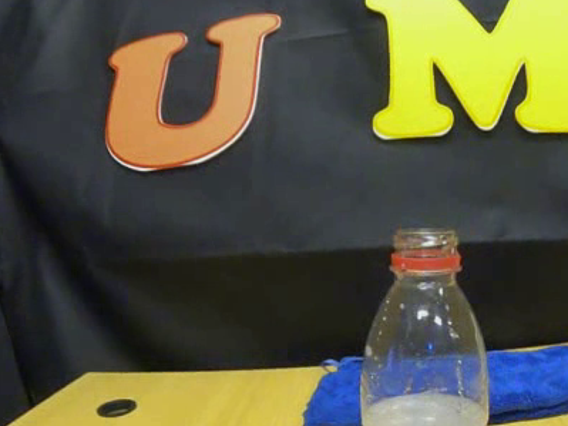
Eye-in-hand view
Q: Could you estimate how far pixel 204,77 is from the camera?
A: 26.7 in.
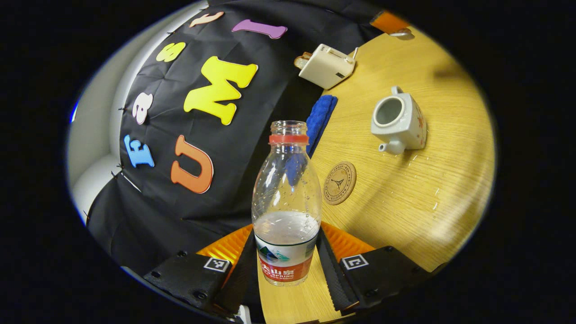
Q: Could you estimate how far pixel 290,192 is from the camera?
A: 3.9 in.
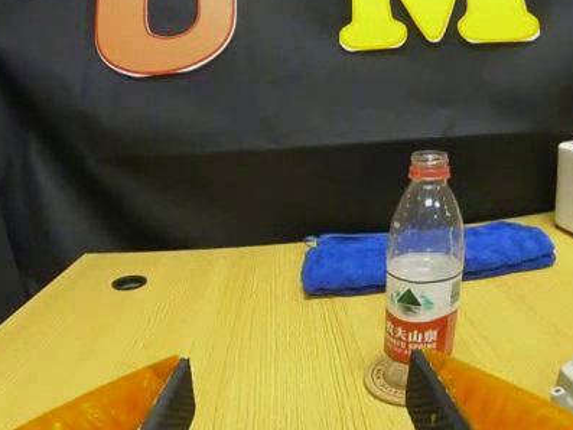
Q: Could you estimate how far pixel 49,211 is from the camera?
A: 30.9 in.
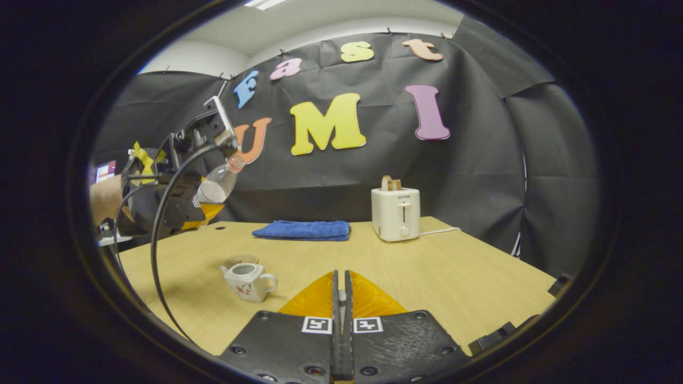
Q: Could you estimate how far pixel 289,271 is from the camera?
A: 13.1 in.
